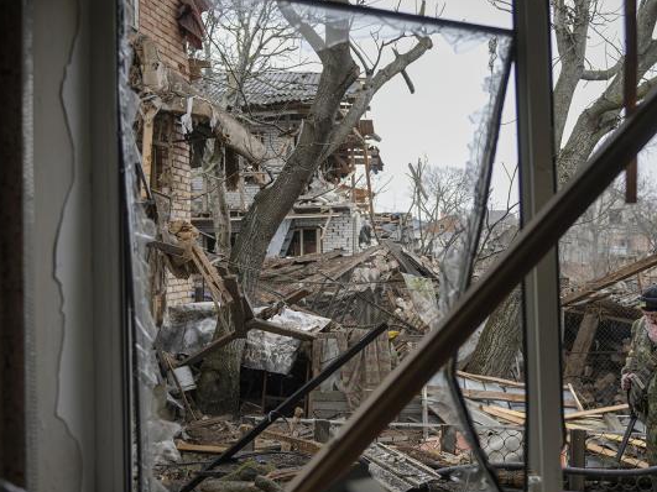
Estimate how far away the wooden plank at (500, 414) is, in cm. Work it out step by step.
Edges: (481, 409), (525, 419)
True span ≈ 36.8 cm
Span in pixels = √((525 - 481)² + (419 - 409)²) = 45 px
Focal length ≈ 620 px
Distance from the camera = focal length · true span / span in pixels = 620 · 36.8 / 45 = 507.0 cm
